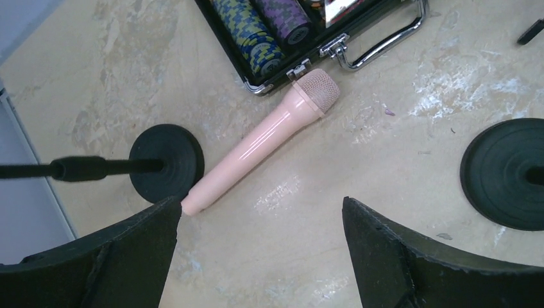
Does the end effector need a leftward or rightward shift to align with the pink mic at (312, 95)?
right
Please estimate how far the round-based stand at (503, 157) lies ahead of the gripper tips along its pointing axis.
around 0.095 m
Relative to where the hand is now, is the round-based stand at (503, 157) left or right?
right
